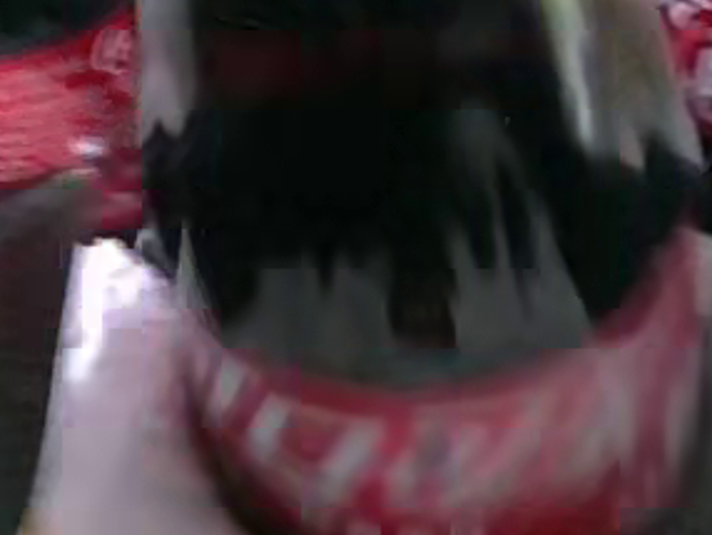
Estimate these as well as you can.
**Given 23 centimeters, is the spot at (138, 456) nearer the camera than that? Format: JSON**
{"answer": true}

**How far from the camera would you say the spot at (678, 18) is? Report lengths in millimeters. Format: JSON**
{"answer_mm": 133}

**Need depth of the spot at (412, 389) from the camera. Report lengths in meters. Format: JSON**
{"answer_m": 0.077}

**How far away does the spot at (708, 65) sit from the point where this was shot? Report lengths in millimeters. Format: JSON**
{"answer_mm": 134}

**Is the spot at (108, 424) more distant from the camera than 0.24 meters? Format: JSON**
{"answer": false}

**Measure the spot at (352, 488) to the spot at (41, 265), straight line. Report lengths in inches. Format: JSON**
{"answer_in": 1.3}

